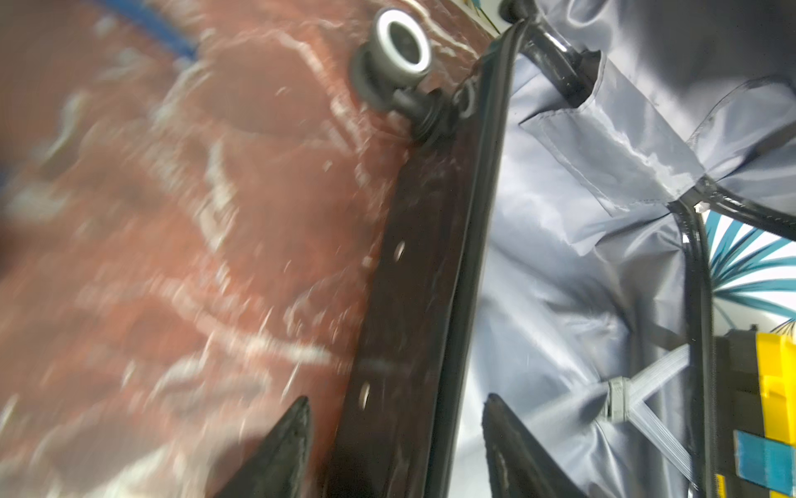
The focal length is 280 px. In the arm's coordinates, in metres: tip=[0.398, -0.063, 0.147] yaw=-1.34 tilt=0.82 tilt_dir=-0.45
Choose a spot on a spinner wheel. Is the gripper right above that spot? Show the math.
Spinner wheel: pixel (402, 43)
Going straight down, the gripper lands at: (297, 344)
Offset right in the picture ~ 0.065 m
Offset up in the picture ~ 0.229 m
Picture right, in the arm's axes = (cos(yaw), sin(yaw)) = (cos(-1.34), sin(-1.34)) = (0.229, -0.973)
Picture up, in the arm's axes = (-sin(yaw), cos(yaw)) = (0.973, 0.229)
Move = offset right * picture right + offset up * picture up = 0.065 * (0.229, -0.973) + 0.229 * (0.973, 0.229) = (0.238, -0.011) m
Goal = tip + move = (0.398, -0.063) + (0.238, -0.011) = (0.636, -0.074) m
Distance to move = sqrt(0.238**2 + (-0.011)**2) = 0.238 m
Lined up (within 0.02 m)? 0.238 >= 0.02, so no
